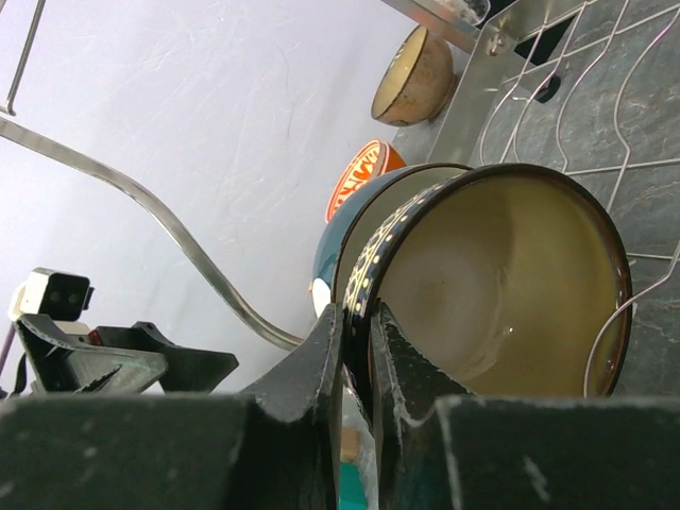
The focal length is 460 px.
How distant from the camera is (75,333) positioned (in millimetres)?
391

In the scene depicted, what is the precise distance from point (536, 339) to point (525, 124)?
0.853 ft

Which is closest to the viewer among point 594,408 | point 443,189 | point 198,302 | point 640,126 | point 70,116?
point 594,408

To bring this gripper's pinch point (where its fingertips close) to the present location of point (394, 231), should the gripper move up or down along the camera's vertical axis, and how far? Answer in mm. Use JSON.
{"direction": "up", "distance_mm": 24}

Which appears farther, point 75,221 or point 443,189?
point 75,221

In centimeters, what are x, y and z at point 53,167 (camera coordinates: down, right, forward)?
(-12.5, -40.7, 67.3)

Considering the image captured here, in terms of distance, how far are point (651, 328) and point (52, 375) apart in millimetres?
379

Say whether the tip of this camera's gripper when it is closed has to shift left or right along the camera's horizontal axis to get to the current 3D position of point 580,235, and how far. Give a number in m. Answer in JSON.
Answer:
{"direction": "right", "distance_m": 0.080}

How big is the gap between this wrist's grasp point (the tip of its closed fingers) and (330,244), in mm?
63

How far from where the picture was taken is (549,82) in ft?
1.17

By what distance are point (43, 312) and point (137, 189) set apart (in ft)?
0.62

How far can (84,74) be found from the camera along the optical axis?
65.9 centimetres

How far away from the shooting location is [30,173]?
66.9 cm

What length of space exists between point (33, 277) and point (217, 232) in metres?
0.35

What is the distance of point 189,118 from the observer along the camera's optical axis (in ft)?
2.29

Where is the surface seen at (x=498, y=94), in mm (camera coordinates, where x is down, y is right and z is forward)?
(-122, 120, 340)

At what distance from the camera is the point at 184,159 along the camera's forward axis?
70.8cm

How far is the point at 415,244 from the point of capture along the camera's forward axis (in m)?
0.16

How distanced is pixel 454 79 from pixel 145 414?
0.59m

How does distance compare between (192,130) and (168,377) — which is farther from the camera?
(192,130)

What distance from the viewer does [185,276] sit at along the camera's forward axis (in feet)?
2.43

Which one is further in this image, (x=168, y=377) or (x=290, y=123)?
(x=290, y=123)

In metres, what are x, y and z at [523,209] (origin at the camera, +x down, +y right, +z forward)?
(-0.016, 0.064, 0.157)

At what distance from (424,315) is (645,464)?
13.6 cm

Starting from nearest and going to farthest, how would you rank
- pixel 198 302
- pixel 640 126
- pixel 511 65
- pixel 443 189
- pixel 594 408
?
pixel 594 408 < pixel 443 189 < pixel 640 126 < pixel 511 65 < pixel 198 302

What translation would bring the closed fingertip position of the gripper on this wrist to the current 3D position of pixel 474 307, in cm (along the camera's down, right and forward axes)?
(0.3, 4.5, 2.2)

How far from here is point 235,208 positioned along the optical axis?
738mm
